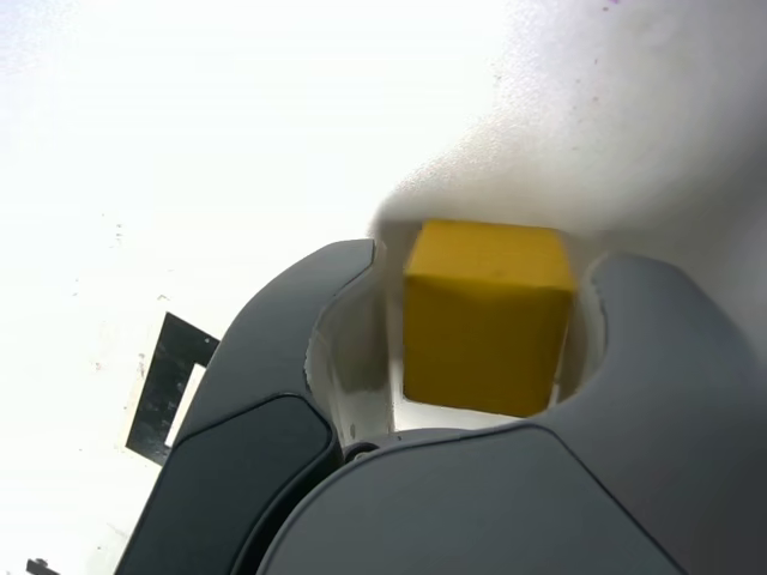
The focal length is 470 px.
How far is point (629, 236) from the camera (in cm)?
13.8
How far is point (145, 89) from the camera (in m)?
0.148
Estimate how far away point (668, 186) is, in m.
0.129
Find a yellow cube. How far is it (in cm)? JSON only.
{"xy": [485, 314], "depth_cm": 11.3}
